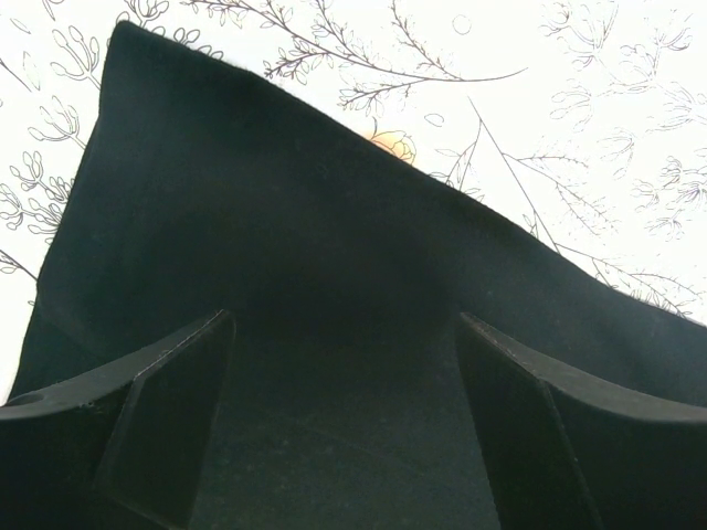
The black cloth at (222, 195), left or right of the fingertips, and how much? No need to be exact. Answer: 4 cm to the left.
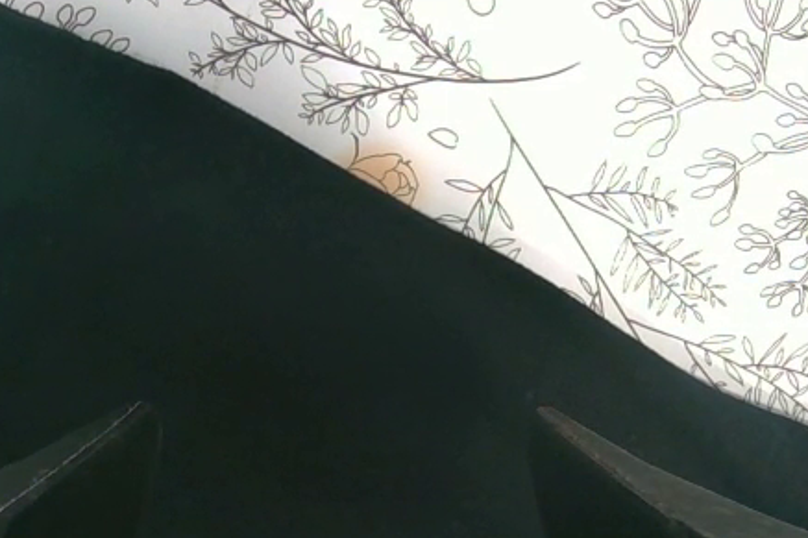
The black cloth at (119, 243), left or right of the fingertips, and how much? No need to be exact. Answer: 5 cm to the left.
